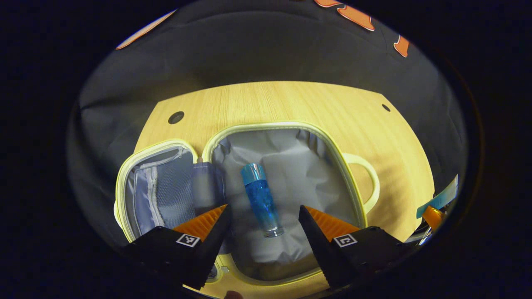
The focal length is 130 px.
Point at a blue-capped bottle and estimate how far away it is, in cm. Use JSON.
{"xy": [254, 175], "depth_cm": 21.7}
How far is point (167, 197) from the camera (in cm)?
18.6
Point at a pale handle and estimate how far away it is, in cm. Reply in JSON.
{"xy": [353, 159], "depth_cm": 28.3}
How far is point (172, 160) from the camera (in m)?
0.225
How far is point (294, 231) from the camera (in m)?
0.198
